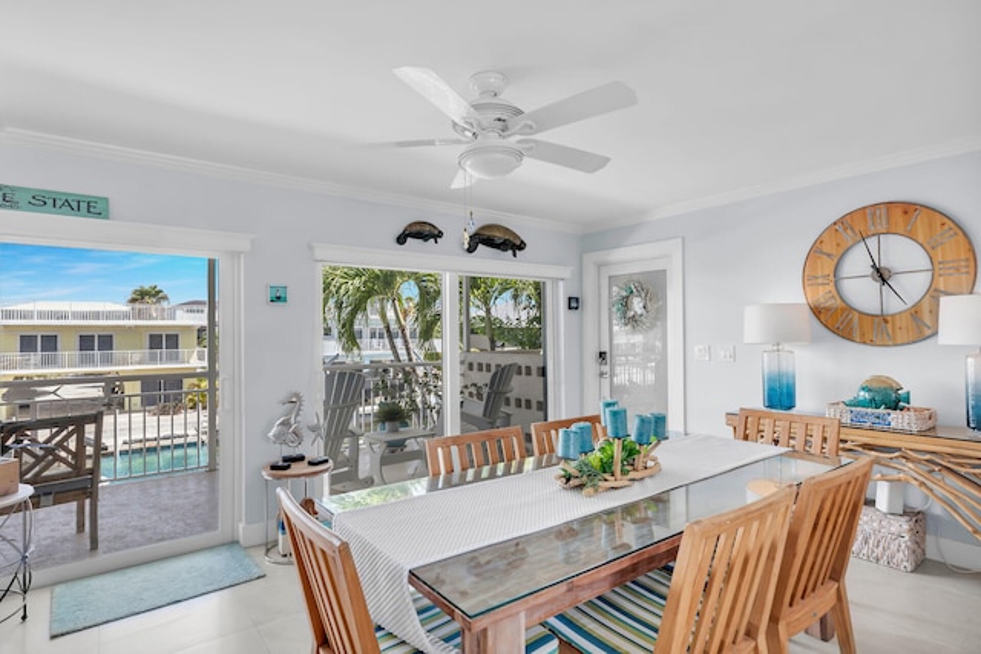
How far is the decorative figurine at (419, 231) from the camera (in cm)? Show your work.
Edges: (396, 236), (443, 234)
True size ≈ 34.9 cm
Size in the image = √((443 − 396)² + (236 − 234)²) = 47 px
Focal length ≈ 540 px
Depth = focal length × true size / size in the image = 540 × 34.9 / 47 = 401.0 cm
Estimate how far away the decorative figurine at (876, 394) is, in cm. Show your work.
Edges: (846, 399), (909, 404)
True size ≈ 34.7 cm
Size in the image = √((909 − 846)² + (404 − 399)²) = 63 px
Depth = focal length × true size / size in the image = 540 × 34.7 / 63 = 297.4 cm
